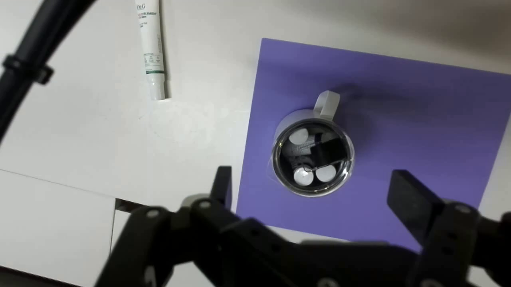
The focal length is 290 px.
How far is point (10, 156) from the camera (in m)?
0.447
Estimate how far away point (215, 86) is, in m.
0.396
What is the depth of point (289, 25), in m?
0.371
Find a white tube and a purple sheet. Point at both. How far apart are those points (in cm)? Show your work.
White tube: at (151, 44), depth ≈ 37.3 cm
Purple sheet: at (431, 131), depth ≈ 38.7 cm
Gap in the image plane ≈ 38.0 cm
Depth gap = 38.7 − 37.3 = 1.4 cm
Total distance = √(gap in the image plane² + depth gap²) = √(38.0² + 1.4²) = 38.0 cm
